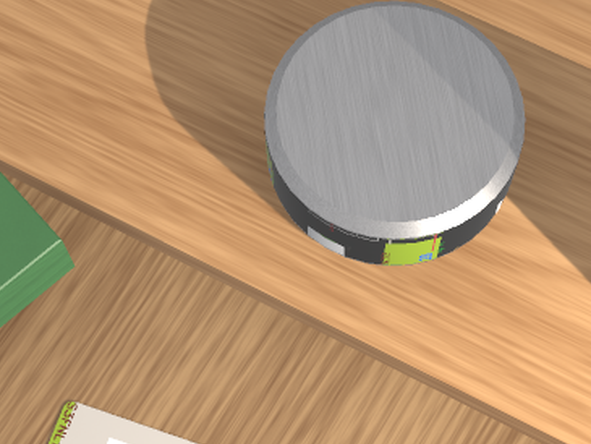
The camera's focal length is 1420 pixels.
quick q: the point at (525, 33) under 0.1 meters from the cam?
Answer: no
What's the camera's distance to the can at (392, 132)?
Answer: roughly 0.455 meters
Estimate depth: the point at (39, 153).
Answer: roughly 0.493 meters
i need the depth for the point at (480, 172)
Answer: roughly 0.450 meters
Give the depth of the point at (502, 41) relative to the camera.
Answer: roughly 0.505 meters
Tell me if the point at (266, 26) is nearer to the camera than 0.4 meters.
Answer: no
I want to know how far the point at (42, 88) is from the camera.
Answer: roughly 0.501 meters
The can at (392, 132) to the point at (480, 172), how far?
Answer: roughly 0.031 meters
